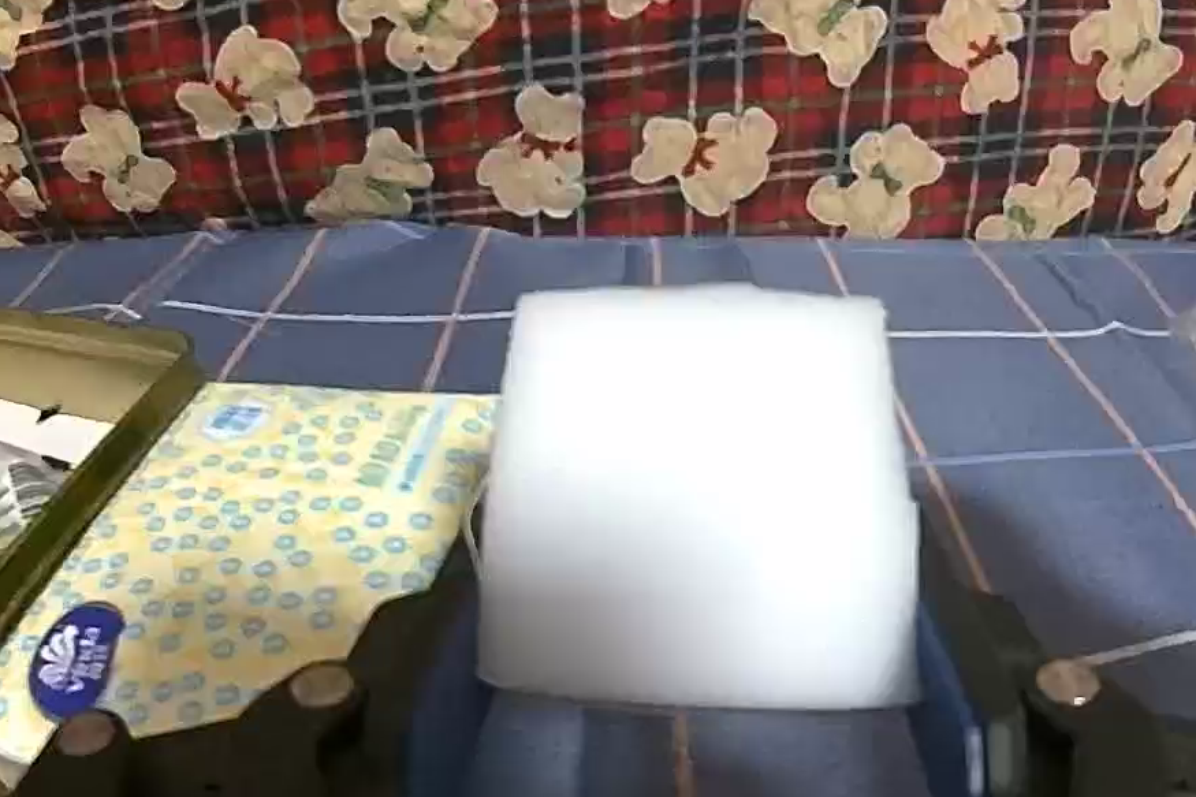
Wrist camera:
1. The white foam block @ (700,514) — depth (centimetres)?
9.9 cm
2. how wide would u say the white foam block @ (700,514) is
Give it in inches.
2.1 in
